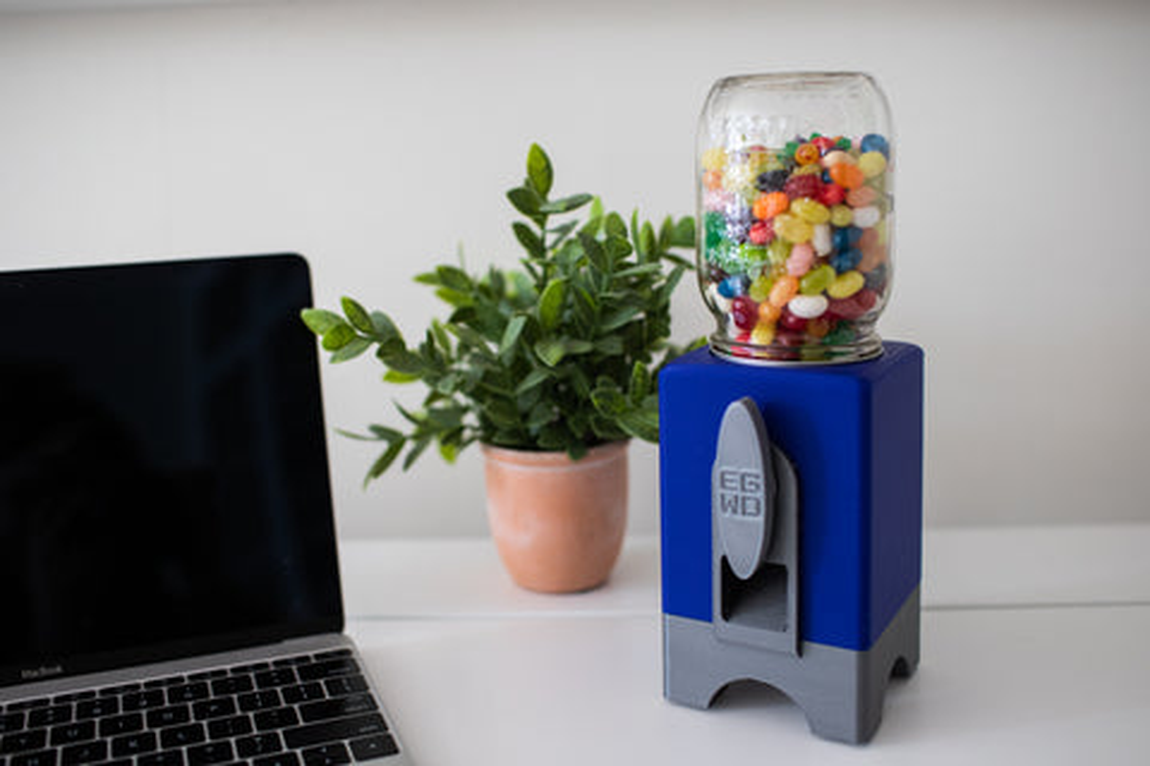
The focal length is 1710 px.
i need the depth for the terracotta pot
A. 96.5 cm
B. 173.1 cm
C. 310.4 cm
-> A
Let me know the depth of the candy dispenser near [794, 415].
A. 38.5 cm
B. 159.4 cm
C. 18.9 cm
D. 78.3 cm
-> D
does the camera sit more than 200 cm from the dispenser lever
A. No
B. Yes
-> A
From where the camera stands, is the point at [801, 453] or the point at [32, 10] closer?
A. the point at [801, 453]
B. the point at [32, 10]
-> A
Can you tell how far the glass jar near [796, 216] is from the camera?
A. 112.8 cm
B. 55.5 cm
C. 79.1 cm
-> C
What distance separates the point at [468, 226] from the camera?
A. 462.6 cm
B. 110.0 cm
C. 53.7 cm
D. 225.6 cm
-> B
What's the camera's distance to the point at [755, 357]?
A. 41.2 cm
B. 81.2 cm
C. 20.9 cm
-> B
